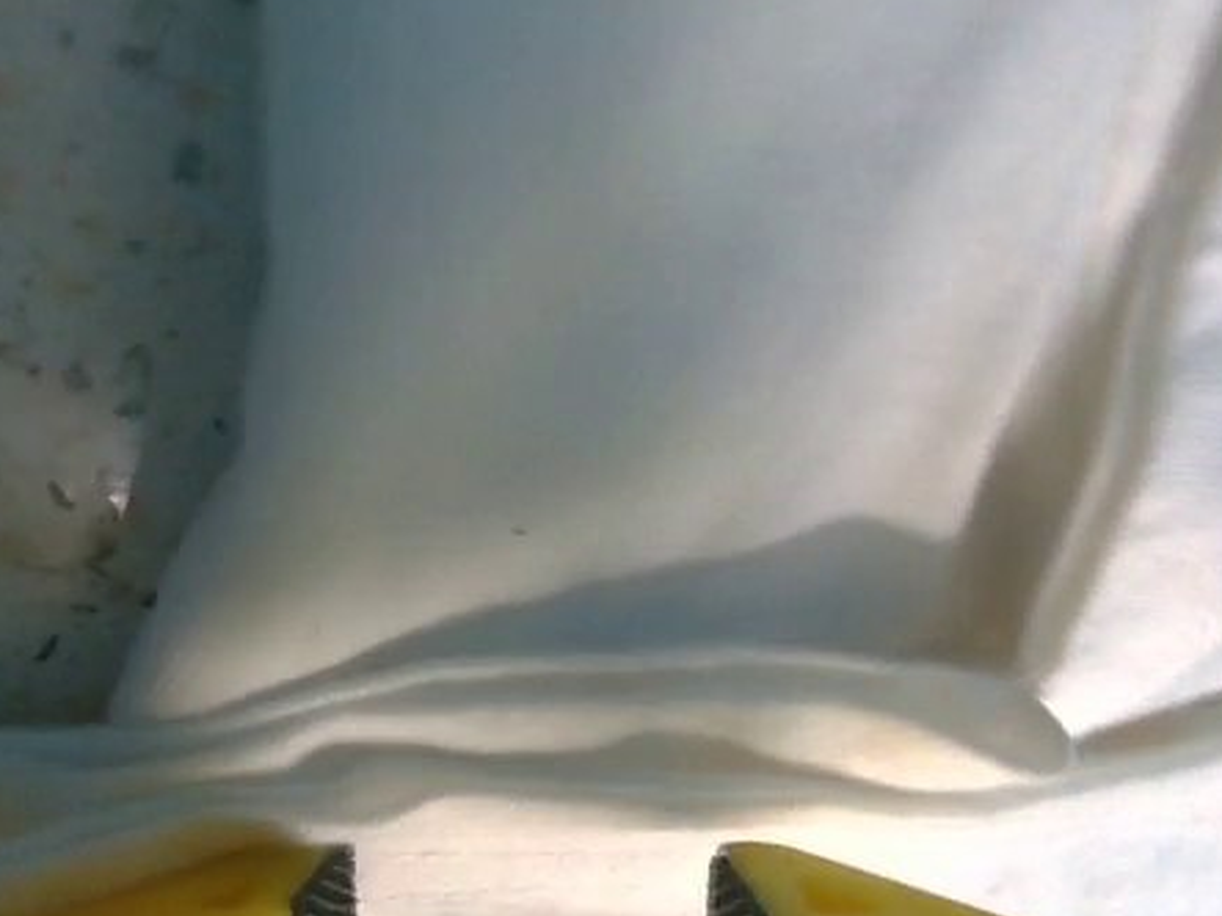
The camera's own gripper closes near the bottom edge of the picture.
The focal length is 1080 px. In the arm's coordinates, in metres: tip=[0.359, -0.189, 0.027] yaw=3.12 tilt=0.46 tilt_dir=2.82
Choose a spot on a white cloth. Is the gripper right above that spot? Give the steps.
White cloth: at (820, 390)
Where the gripper would land: (492, 836)
Gap right in the picture ≈ 0.030 m
Gap up in the picture ≈ 0.039 m
Picture right, in the arm's axes = (cos(yaw), sin(yaw)) = (cos(3.12), sin(3.12)) = (-1.000, 0.022)
Picture up, in the arm's axes = (-sin(yaw), cos(yaw)) = (-0.022, -1.000)
Move = gap right × picture right + gap up × picture up = 0.030 × (-1.000, 0.022) + 0.039 × (-0.022, -1.000) = (-0.031, -0.038) m
New position = tip + move = (0.359, -0.189) + (-0.031, -0.038) = (0.328, -0.227) m
Distance to move = √((-0.031)² + (-0.038)²) = 0.049 m
Lined up (within 0.02 m)? 0.049 ≥ 0.02, so no
